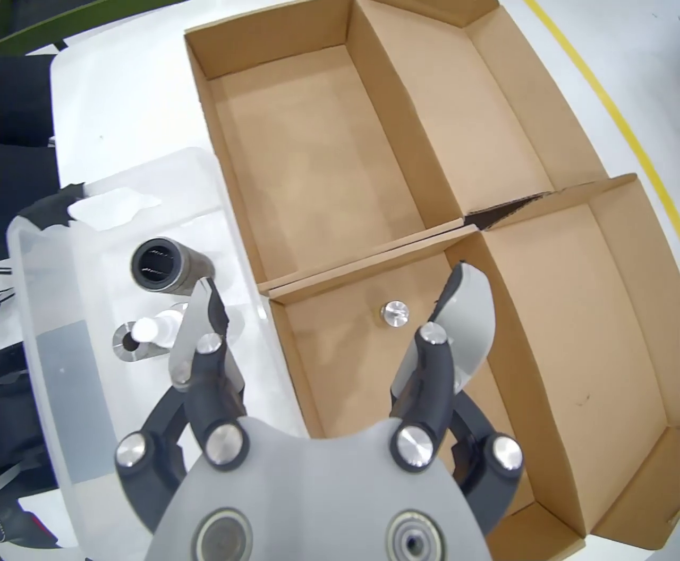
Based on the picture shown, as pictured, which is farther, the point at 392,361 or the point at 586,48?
the point at 586,48

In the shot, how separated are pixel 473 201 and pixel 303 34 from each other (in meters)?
0.305

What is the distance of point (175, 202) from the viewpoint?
266 mm

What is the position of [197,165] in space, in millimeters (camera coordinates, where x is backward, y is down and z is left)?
(-228, -94, 124)

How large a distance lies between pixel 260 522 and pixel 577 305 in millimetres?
343

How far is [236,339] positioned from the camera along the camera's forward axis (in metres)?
0.284

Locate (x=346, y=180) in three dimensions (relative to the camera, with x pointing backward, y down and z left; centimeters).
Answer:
(-31.4, -10.9, -1.5)

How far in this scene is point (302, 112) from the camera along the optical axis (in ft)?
1.074

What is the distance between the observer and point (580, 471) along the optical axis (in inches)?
8.20

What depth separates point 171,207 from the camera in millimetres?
272

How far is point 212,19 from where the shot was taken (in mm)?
353

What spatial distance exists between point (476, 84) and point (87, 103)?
0.536 meters

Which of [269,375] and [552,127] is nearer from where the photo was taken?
[269,375]

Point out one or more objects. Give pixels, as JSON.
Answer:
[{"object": "cylinder", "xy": [167, 265]}]

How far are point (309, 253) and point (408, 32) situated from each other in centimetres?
30.3

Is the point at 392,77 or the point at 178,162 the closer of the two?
the point at 178,162

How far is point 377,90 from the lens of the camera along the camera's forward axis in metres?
0.310

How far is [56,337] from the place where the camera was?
12.80 inches
